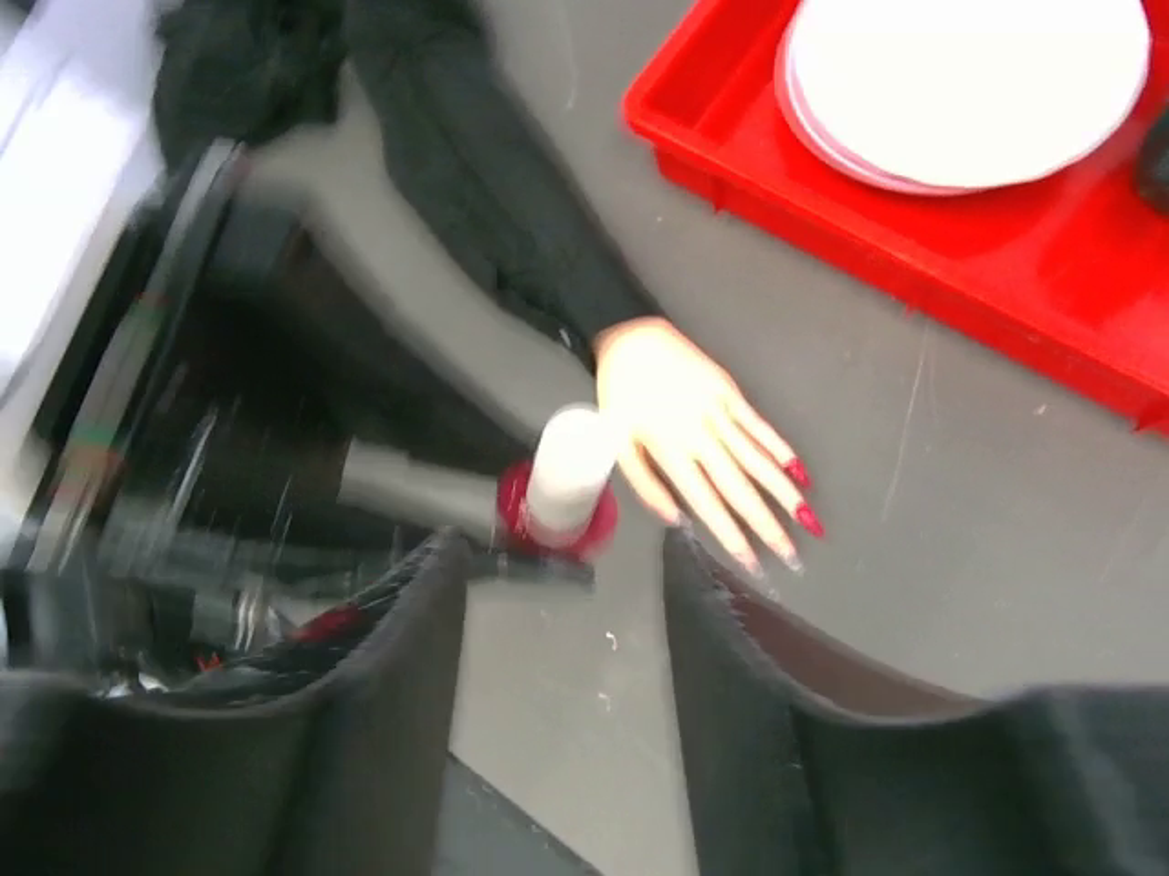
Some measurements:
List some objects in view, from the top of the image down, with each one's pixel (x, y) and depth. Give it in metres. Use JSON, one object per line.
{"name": "white round plate", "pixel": [945, 93], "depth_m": 0.462}
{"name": "black object", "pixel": [464, 152], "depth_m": 0.504}
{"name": "red plastic tray", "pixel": [1065, 276], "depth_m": 0.451}
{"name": "black object", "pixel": [377, 380], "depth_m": 0.156}
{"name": "mannequin hand", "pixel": [671, 406], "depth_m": 0.433}
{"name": "white cylindrical object", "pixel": [576, 455], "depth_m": 0.140}

